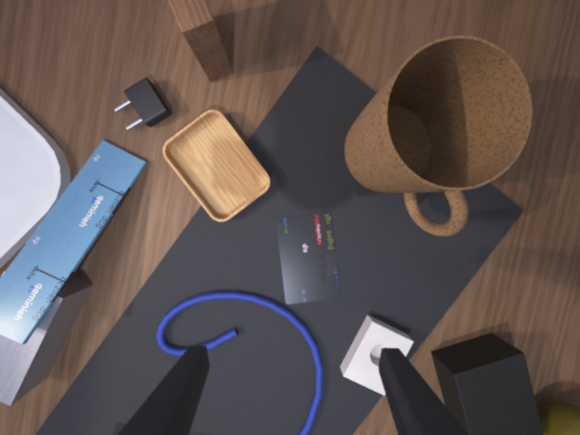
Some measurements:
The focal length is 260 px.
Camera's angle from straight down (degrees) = 4°
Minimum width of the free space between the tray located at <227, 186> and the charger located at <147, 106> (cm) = 2.1 centimeters
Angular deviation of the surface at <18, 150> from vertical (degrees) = 90°
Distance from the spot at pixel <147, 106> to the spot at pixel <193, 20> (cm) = 9.2 centimeters
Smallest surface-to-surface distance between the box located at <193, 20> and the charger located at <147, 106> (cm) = 4.7 centimeters
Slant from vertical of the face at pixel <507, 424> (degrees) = 90°
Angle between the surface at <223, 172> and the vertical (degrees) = 90°
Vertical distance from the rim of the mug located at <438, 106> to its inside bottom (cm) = 9.6 centimeters
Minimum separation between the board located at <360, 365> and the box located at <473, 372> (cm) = 3.4 centimeters
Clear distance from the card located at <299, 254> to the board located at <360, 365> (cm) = 3.5 centimeters
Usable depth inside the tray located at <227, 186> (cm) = 1.0 centimeters
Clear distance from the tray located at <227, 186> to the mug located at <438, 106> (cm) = 7.5 centimeters
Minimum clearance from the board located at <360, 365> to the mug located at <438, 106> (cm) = 9.9 centimeters
